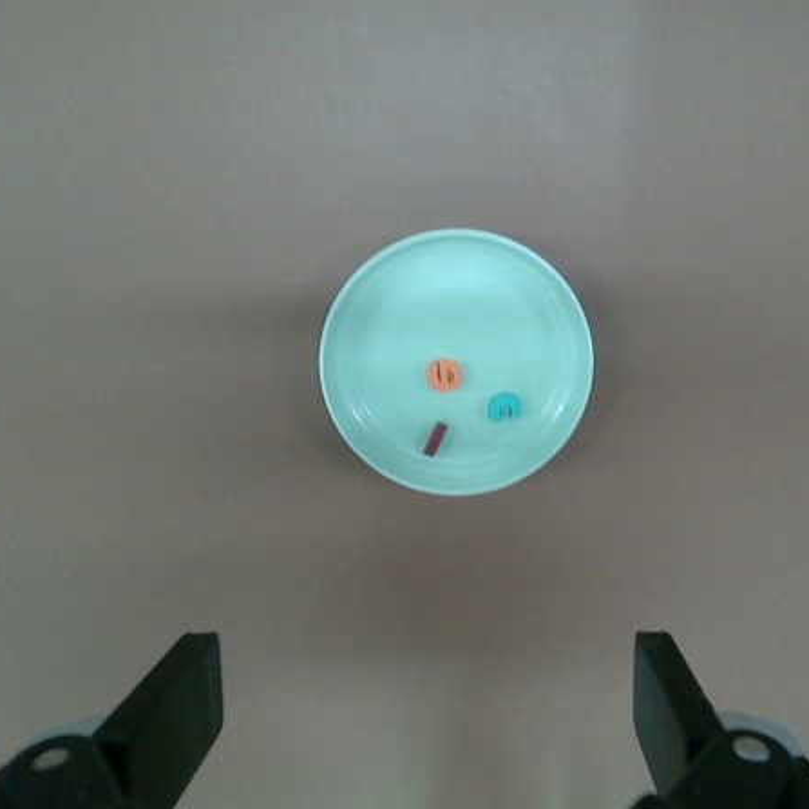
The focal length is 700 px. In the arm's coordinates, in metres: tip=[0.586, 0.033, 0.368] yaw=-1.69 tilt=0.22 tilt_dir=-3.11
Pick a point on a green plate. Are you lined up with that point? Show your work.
Green plate: pixel (471, 297)
Where the gripper would land: (442, 316)
Gap right in the image ≈ 0.022 m
Gap up in the image ≈ 0.014 m
Image right, in the arm's axes = (cos(yaw), sin(yaw)) = (cos(-1.69), sin(-1.69)) = (-0.119, -0.993)
Image up, in the arm's axes = (-sin(yaw), cos(yaw)) = (0.993, -0.119)
Move = gap right · image right + gap up · image up = 0.022 · (-0.119, -0.993) + 0.014 · (0.993, -0.119) = (0.011, -0.024) m
Goal = tip + move = (0.586, 0.033) + (0.011, -0.024) = (0.597, 0.009) m
Distance to move = √(0.011² + (-0.024)²) = 0.026 m
Lined up (within 0.02 m)? 0.026 ≥ 0.02, so no
